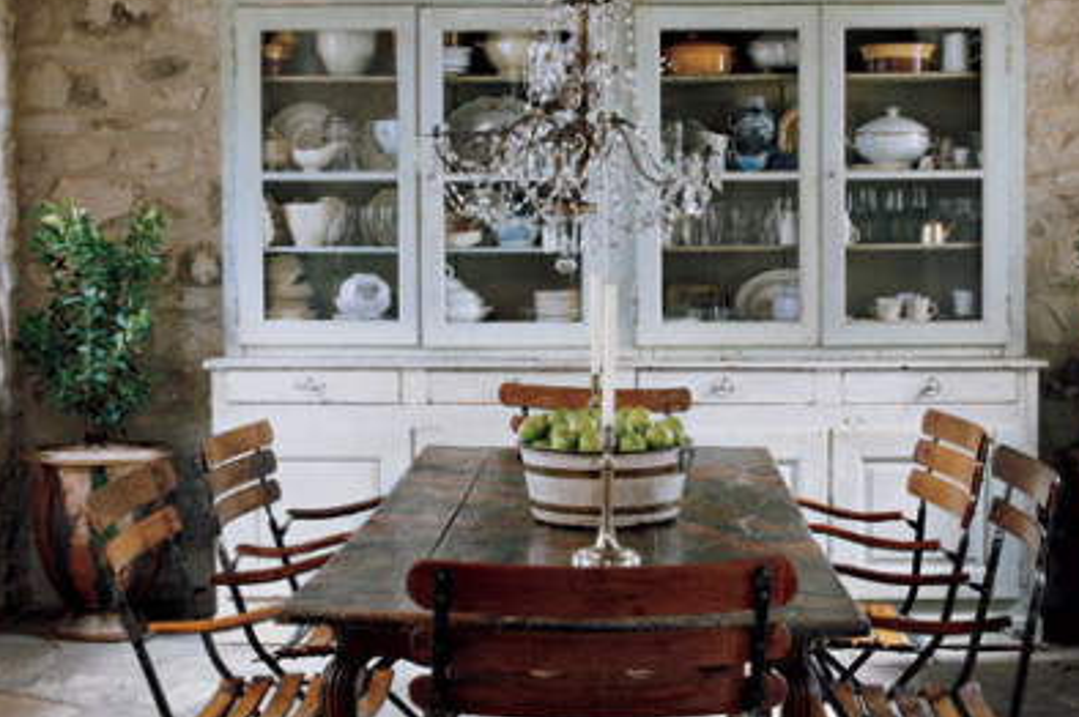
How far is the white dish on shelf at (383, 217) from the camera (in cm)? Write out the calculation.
Edges: (380, 189), (380, 246)
True size: about 21.3 cm
Size in pixels = 246 - 189 = 57 px
Focal length: about 1700 px
Distance from the camera = focal length * true size / size in pixels = 1700 * 21.3 / 57 = 635.3 cm
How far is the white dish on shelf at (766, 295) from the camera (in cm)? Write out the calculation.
Edges: (733, 299), (800, 299)
True size: about 25.0 cm
Size in pixels = 800 - 733 = 67 px
Distance from the camera = focal length * true size / size in pixels = 1700 * 25.0 / 67 = 634.3 cm
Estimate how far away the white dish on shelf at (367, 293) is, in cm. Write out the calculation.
Edges: (334, 297), (393, 297)
True size: about 22.1 cm
Size in pixels = 393 - 334 = 59 px
Distance from the camera = focal length * true size / size in pixels = 1700 * 22.1 / 59 = 636.8 cm
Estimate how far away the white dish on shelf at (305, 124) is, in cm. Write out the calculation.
Edges: (267, 129), (333, 129)
True size: about 24.8 cm
Size in pixels = 333 - 267 = 66 px
Distance from the camera = focal length * true size / size in pixels = 1700 * 24.8 / 66 = 638.8 cm
